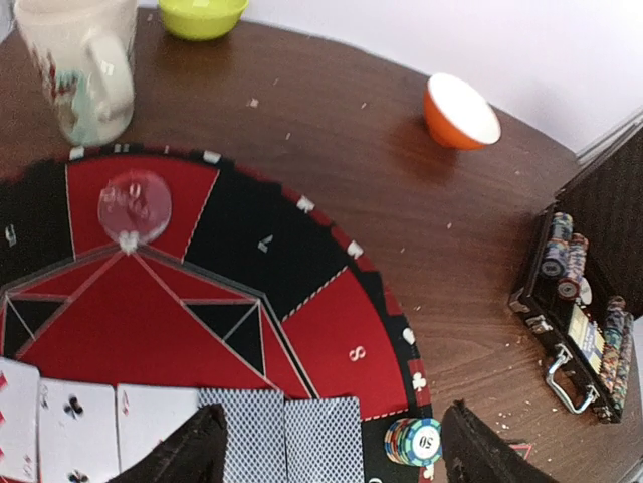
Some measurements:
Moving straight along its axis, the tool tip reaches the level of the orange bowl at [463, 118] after 40.2 centimetres.
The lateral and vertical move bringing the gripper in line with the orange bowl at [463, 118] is 17.7 centimetres right and 7.7 centimetres up.
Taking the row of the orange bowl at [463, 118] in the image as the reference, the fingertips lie below it.
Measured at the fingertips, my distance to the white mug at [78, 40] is 25.0 centimetres.
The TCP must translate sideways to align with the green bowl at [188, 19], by 16.2 centimetres left.
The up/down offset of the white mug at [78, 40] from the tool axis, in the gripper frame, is 14.7 centimetres up.
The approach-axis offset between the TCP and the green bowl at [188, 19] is 30.0 centimetres.
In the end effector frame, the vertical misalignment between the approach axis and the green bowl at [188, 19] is 19.5 centimetres up.
